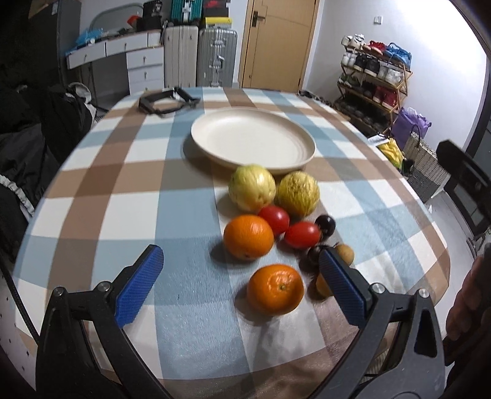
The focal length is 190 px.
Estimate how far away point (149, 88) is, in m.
1.394
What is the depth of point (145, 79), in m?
1.310
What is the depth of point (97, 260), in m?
0.134
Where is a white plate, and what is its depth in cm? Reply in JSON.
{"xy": [237, 136], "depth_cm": 30.8}
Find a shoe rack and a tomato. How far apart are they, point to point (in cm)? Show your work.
Shoe rack: pixel (392, 111), depth ≈ 101.7 cm
Tomato: pixel (276, 218), depth ≈ 16.9 cm
Difference in the image plane ≈ 133.6 cm
Depth difference = 101.7 - 16.9 = 84.8 cm
Total distance = sqrt(difference in the image plane^2 + depth difference^2) = sqrt(133.6^2 + 84.8^2) = 158.2 cm
